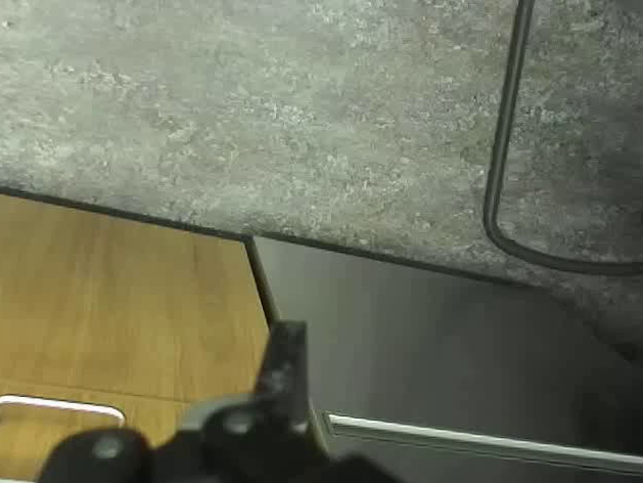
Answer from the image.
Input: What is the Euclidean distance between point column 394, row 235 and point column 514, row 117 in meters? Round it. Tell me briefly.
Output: Roughly 0.3 m.
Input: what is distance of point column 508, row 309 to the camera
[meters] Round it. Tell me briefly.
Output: Looks like 1.2 m.
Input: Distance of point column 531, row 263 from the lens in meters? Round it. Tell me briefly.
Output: 1.5 m from the camera.
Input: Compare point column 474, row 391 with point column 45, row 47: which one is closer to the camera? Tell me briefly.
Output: The nearer one is point column 474, row 391.
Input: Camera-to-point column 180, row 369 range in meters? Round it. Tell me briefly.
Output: It's roughly 0.8 m from the lens.
